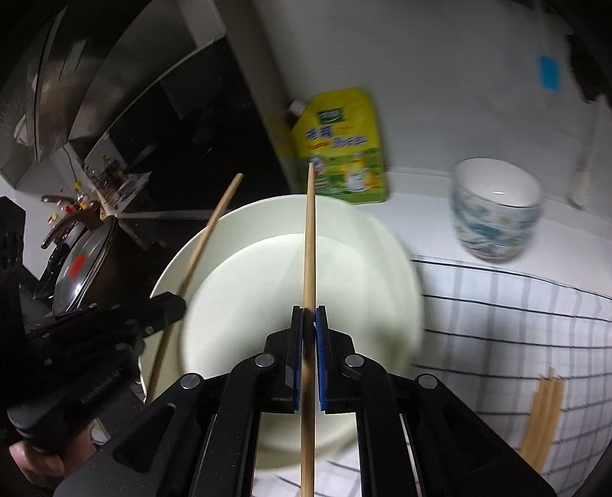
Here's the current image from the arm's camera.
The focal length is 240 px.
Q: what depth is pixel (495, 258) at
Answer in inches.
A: 8.1in.
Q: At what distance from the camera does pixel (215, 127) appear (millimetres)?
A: 278mm.
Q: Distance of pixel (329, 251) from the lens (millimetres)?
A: 281mm.
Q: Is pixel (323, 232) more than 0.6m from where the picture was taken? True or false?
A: False.
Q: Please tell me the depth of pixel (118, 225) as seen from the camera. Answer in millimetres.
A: 257mm.
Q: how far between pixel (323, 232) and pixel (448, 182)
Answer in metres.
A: 0.208m.
